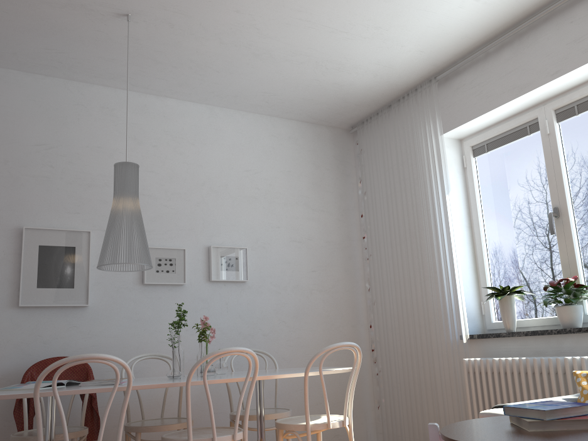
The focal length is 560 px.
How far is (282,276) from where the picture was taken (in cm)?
460

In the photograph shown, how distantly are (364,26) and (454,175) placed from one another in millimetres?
1373

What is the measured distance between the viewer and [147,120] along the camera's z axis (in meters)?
4.32

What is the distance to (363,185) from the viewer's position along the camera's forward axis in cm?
498

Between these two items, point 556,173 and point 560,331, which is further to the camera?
point 556,173

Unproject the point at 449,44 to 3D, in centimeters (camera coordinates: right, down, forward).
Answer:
(108, -122, 388)

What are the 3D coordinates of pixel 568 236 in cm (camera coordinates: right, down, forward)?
(174, 10, 355)

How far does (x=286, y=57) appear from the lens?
394 centimetres

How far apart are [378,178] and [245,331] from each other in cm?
171

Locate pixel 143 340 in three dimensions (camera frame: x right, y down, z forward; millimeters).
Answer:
(-1067, 849, 3935)

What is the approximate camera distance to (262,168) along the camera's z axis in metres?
4.74

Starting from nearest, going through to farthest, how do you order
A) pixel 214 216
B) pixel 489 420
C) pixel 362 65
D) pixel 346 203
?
pixel 489 420 < pixel 362 65 < pixel 214 216 < pixel 346 203

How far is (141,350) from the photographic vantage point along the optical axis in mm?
3911

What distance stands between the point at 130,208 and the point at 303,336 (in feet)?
6.88

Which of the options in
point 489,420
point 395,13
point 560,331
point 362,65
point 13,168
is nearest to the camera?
point 489,420

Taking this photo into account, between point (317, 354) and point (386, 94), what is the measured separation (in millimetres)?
2552

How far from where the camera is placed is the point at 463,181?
433 cm

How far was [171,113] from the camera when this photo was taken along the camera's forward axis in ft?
14.6

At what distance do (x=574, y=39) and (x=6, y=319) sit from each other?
3.92 metres

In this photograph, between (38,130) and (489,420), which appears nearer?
(489,420)

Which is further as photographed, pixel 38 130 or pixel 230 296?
pixel 230 296

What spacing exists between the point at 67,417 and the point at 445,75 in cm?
350

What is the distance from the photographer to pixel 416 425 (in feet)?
13.8
